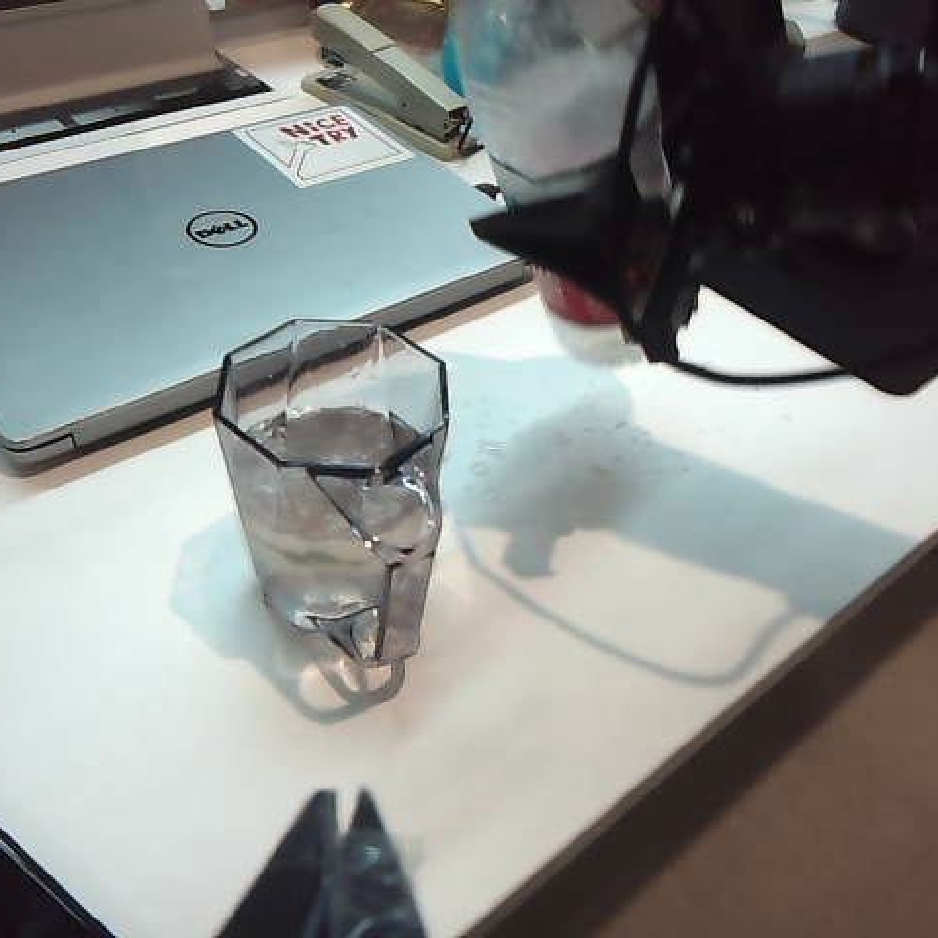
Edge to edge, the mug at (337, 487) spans 7.1 centimetres.
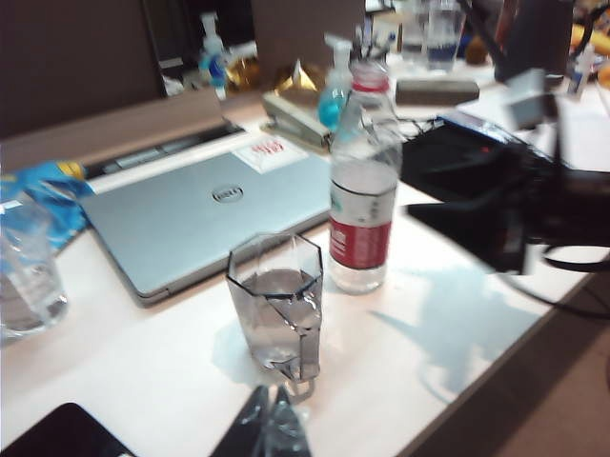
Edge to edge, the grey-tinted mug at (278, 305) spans 6.9 centimetres.
